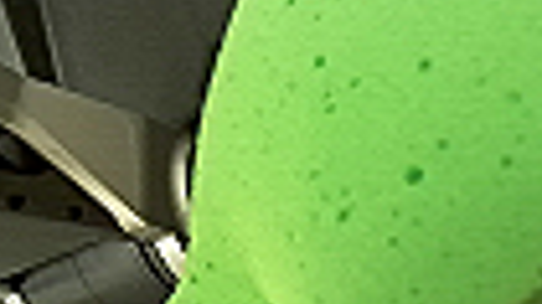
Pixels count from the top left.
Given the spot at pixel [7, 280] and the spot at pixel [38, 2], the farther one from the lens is the spot at pixel [38, 2].
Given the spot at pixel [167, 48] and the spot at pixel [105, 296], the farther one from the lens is the spot at pixel [167, 48].
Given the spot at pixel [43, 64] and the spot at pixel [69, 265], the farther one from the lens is the spot at pixel [43, 64].
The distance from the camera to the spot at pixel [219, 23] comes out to 34.5 cm.
